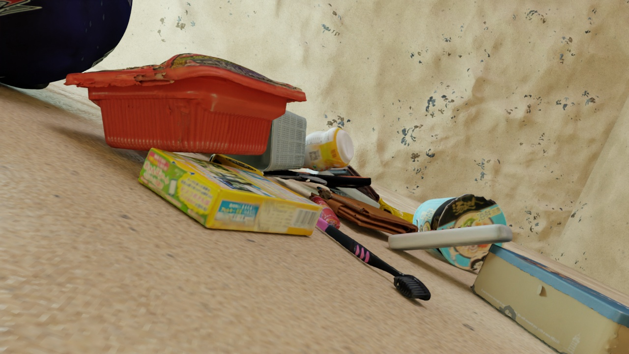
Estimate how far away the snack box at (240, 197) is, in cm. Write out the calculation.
Edge pixels: (138, 176), (316, 222)
Real size ≈ 15.5 cm
Size in the image = √((316 − 138)² + (222 − 176)²) = 184 px
Focal length ≈ 450 px
Depth = focal length × real size / size in the image = 450 × 15.5 / 184 = 37.9 cm
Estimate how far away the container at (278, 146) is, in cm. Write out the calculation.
Edge pixels: (242, 162), (303, 117)
Real size ≈ 10.7 cm
Size in the image = √((303 − 242)² + (162 − 117)²) = 76 px
Depth = focal length × real size / size in the image = 450 × 10.7 / 76 = 63.4 cm
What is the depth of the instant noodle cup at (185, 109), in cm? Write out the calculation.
Edge pixels: (64, 83), (306, 95)
Real size ≈ 23.3 cm
Size in the image = √((306 − 64)² + (95 − 83)²) = 242 px
Depth = focal length × real size / size in the image = 450 × 23.3 / 242 = 43.3 cm
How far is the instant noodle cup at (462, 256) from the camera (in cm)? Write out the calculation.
Edge pixels: (418, 206), (490, 248)
Real size ≈ 12.8 cm
Size in the image = √((490 − 418)² + (248 − 206)²) = 83 px
Depth = focal length × real size / size in the image = 450 × 12.8 / 83 = 69.4 cm
